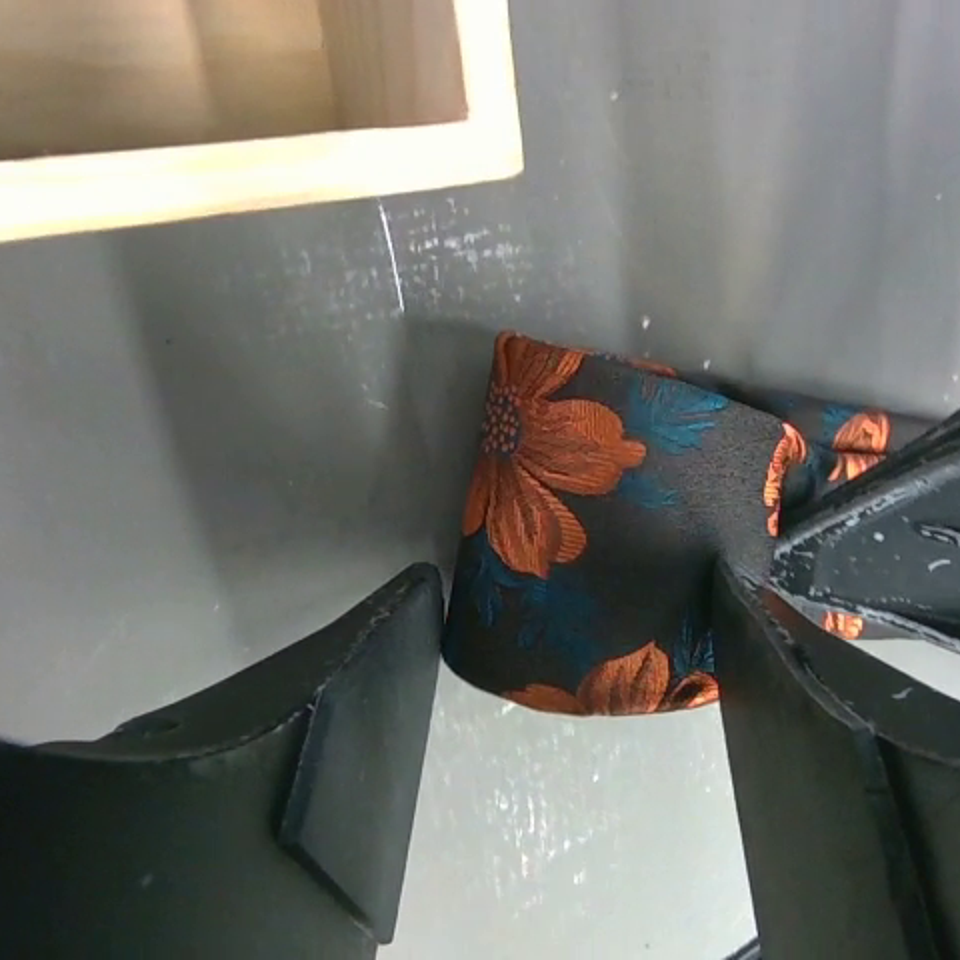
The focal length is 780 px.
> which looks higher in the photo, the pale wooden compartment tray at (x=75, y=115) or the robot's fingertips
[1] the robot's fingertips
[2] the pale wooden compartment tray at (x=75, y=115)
2
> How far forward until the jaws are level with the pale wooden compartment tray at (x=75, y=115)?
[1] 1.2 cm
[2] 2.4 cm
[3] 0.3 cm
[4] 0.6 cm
2
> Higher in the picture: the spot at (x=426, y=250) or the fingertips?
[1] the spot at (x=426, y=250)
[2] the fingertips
1
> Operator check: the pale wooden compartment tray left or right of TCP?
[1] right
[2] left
2
